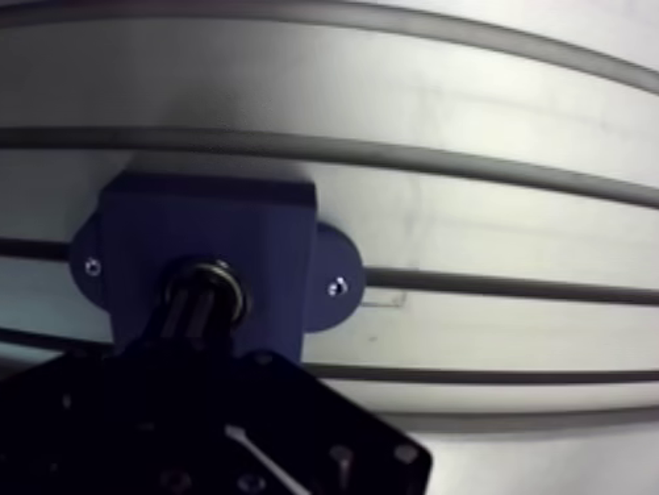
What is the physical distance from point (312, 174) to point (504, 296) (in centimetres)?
10.0

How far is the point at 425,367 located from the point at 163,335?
0.422ft

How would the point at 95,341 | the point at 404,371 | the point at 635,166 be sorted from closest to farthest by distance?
the point at 635,166
the point at 95,341
the point at 404,371

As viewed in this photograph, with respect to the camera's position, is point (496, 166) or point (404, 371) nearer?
point (496, 166)

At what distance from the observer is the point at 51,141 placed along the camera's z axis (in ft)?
0.582

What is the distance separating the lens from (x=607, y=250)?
204 millimetres

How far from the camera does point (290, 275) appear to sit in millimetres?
174

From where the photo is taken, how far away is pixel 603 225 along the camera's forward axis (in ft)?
0.652

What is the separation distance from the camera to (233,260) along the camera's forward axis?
0.558ft

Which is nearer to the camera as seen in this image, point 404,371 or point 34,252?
point 34,252

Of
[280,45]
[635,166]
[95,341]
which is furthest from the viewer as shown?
[95,341]

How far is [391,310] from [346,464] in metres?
0.120

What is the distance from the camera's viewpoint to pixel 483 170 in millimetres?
192

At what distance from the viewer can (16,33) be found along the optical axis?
15.2 cm

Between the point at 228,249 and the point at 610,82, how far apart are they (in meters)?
0.163

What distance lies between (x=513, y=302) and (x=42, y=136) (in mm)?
212

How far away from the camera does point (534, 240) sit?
0.200 m

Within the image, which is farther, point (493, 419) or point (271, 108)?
point (493, 419)

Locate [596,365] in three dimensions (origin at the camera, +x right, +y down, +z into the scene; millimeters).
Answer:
(141, 60, 232)

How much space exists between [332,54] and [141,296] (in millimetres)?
110

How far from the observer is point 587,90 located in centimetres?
17.4

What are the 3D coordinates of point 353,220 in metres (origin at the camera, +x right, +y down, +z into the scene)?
(0.009, -0.010, 0.193)

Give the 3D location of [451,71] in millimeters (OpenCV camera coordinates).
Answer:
(45, -63, 170)
